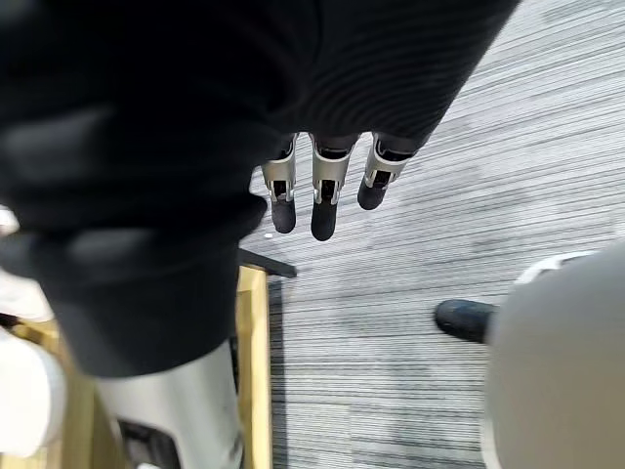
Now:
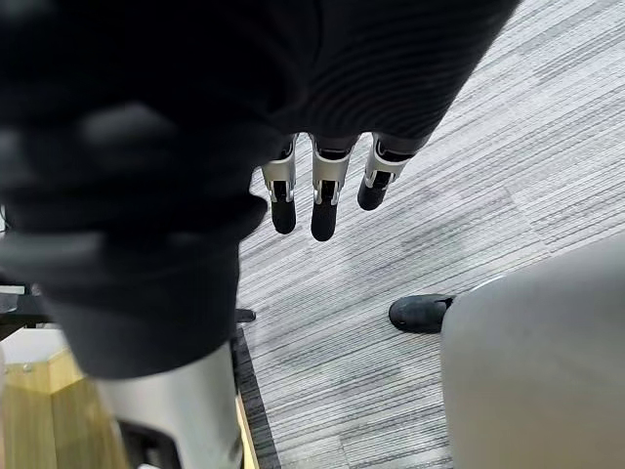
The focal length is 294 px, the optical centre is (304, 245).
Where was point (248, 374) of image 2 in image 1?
[277, 325]
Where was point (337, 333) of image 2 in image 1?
[374, 314]
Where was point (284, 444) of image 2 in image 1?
[295, 397]
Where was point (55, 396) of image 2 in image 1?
hidden
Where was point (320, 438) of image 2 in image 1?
[330, 403]
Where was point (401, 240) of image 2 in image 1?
[472, 241]
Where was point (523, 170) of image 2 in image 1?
out of view
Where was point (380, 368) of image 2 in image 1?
[409, 360]
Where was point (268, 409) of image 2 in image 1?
[287, 362]
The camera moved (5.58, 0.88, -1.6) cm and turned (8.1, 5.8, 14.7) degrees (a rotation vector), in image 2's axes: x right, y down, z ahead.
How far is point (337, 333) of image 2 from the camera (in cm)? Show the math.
Same point in image 1: (374, 314)
Lens distortion: small
Without the rotation = (374, 314) rotated by (-8.1, -5.8, -14.7) degrees = (366, 340)
Shift in x = 366 - 337 = 29 px
Pixels from centre = 366 - 304 = 62 px
Depth = (focal length * move right - pixels from centre * move ahead) / shift = (294 * 5.58 - 62 * (-1.6)) / 29 = (1640.52 - (-99.2)) / 29 = 1739.72 / 29 = 60.0 cm
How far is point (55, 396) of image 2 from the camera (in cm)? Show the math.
Same point in image 1: hidden, so can't triangulate
Depth by eye ≈ 43.5 cm
